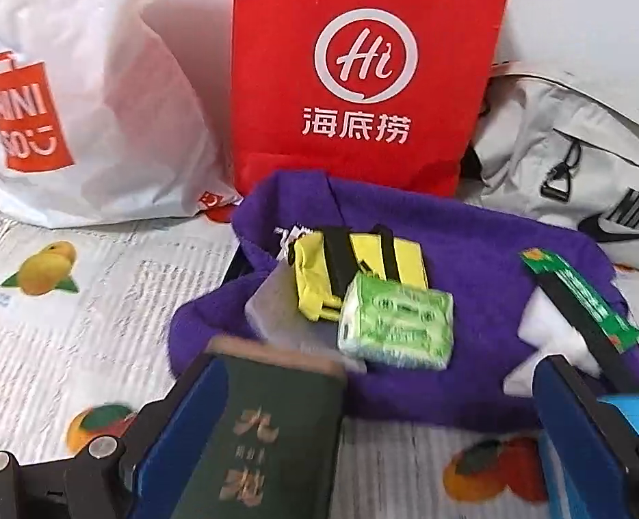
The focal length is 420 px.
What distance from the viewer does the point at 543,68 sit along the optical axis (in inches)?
12.57

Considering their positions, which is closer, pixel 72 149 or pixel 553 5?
pixel 72 149

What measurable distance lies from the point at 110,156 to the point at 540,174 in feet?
1.27

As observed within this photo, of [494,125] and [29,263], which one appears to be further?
[494,125]

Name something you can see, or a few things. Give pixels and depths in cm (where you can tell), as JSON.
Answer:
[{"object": "yellow pouch", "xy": [354, 269]}, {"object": "white plastic bag", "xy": [74, 57], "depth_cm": 22.8}, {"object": "red paper bag", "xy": [361, 57], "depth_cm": 31.6}, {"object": "green tissue pack", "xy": [395, 324], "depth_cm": 27.2}, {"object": "purple towel", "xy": [477, 276], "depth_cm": 35.6}, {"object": "dark green box", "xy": [245, 461], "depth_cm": 17.5}]

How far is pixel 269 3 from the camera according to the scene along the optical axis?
0.941 ft

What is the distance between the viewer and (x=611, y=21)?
1.209ft

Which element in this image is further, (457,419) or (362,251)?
(362,251)

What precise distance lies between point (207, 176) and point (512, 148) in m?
0.30

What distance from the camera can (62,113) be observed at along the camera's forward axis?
252 millimetres

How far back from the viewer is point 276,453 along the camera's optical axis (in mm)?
180

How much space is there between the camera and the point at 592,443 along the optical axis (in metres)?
0.07

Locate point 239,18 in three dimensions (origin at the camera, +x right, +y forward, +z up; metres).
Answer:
(-0.071, 0.297, 0.192)

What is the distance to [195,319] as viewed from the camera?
0.815ft

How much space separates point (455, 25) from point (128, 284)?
0.34 meters

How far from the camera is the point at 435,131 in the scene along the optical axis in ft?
1.19

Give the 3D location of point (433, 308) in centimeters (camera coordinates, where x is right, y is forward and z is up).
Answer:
(7.7, 27.9, -3.4)

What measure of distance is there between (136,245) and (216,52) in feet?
0.75
